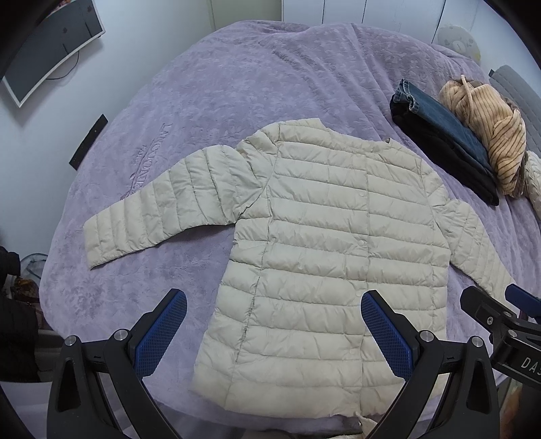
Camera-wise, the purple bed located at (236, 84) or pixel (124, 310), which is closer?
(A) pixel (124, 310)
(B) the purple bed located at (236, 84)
A
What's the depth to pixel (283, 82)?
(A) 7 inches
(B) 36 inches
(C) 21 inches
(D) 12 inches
C
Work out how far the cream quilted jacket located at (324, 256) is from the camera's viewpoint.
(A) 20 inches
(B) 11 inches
B
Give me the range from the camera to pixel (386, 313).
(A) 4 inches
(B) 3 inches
B
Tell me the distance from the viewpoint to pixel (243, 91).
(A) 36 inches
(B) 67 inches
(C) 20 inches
C
